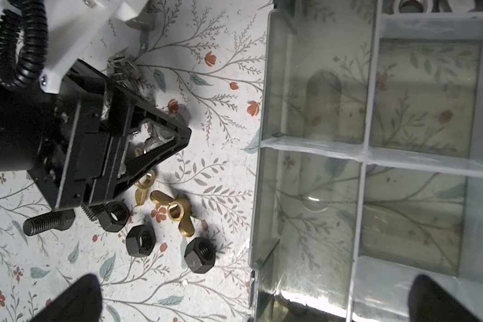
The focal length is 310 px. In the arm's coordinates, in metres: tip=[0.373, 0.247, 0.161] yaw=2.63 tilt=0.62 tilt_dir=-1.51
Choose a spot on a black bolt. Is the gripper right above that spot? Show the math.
Black bolt: at (58, 220)
Going straight down, the gripper lands at: (325, 194)
Error right in the picture ≈ -0.262 m
Error up in the picture ≈ -0.037 m
Picture right, in the arm's axes = (cos(yaw), sin(yaw)) = (cos(2.63), sin(2.63)) = (-0.872, 0.490)
Picture up, in the arm's axes = (-sin(yaw), cos(yaw)) = (-0.490, -0.872)
Move = error right × picture right + error up × picture up = -0.262 × (-0.872, 0.490) + (-0.037) × (-0.490, -0.872) = (0.247, -0.096) m
Goal = tip + move = (0.373, 0.247) + (0.247, -0.096) = (0.620, 0.151) m
Length of the move = √(0.247² + (-0.096)²) = 0.265 m
Lined up (within 0.02 m)? 0.265 ≥ 0.02, so no
